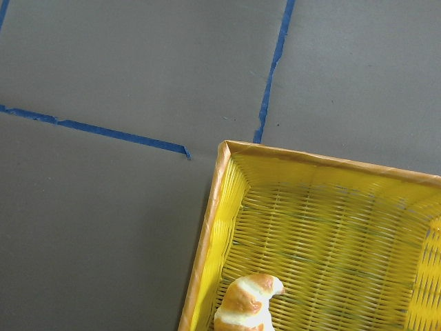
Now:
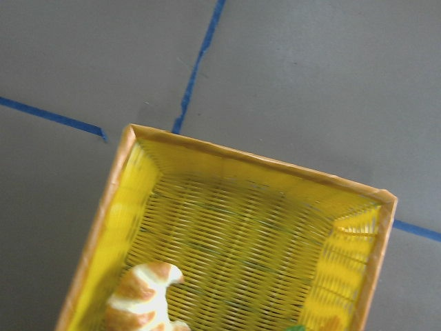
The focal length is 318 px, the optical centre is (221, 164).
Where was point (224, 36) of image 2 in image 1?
[295, 46]
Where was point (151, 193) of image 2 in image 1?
[241, 206]
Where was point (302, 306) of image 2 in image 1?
[406, 311]
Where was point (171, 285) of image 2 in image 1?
[272, 296]
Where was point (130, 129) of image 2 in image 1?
[226, 146]
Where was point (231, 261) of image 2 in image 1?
[328, 269]
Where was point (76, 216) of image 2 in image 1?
[168, 233]
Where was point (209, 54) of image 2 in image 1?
[282, 65]
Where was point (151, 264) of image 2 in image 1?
[253, 277]
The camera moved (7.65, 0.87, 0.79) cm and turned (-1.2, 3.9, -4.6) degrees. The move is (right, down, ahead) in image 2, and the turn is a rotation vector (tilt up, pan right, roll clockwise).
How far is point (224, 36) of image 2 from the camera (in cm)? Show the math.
Match in image 1: (295, 46)
Lens distortion: small
Corrected for the turn = (295, 46) rotated by (1.2, -3.9, 4.6) degrees = (282, 46)
Disparity in x = 282 − 224 = 58 px
Pixels from centre = 282 − 221 = 61 px
Depth = (focal length × move right − pixels from centre × move ahead) / disparity = (318 × 7.65 − 61 × 0.79) / 58 = (2432.7 − 48.19) / 58 = 2384.51 / 58 = 41.1 cm
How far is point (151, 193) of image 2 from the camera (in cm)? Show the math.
Match in image 1: (241, 206)
Lens distortion: small
Corrected for the turn = (241, 206) rotated by (1.2, -3.9, 4.6) degrees = (216, 200)
Disparity in x = 216 − 151 = 65 px
Pixels from centre = 216 − 221 = -5 px
Depth = (focal length × move right − pixels from centre × move ahead) / disparity = (318 × 7.65 − (-5) × 0.79) / 65 = (2432.7 − (-3.95)) / 65 = 2436.65 / 65 = 37.5 cm
